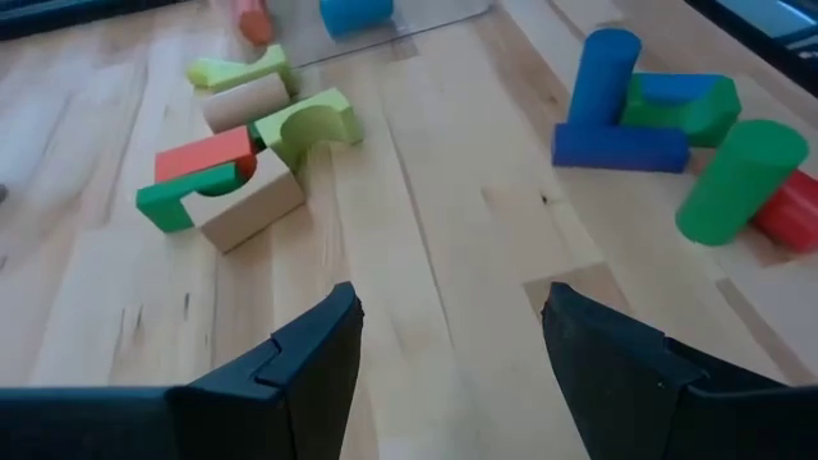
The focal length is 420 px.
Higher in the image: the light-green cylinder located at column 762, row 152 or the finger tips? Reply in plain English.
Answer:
The light-green cylinder located at column 762, row 152 is higher in the image.
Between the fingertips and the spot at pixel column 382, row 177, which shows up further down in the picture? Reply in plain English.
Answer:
The fingertips are further down in the picture.
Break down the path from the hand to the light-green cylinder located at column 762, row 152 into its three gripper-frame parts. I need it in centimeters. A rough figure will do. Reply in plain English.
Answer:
14 centimeters right, 3 centimeters up and 8 centimeters forward from the fingertips.
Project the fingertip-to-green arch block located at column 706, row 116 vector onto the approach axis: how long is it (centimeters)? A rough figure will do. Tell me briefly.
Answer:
About 16 centimeters, forward only.
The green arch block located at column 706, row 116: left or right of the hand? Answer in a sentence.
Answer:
For the green arch block located at column 706, row 116, it's right.
